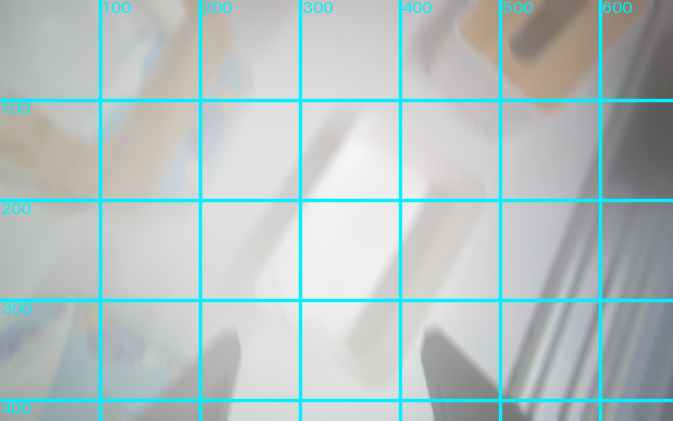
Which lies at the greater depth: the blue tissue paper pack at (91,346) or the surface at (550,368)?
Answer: the surface at (550,368)
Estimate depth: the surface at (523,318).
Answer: about 24.0 centimetres
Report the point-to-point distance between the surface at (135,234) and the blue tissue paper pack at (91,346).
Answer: about 9.6 centimetres
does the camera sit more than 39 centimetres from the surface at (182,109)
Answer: nope
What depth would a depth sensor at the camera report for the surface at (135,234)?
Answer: about 23.7 centimetres
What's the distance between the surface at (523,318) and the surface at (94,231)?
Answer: about 44.2 centimetres
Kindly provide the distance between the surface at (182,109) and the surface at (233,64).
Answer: about 7.0 centimetres
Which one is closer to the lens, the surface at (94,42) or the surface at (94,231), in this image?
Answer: the surface at (94,42)
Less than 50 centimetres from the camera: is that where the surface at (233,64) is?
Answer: yep
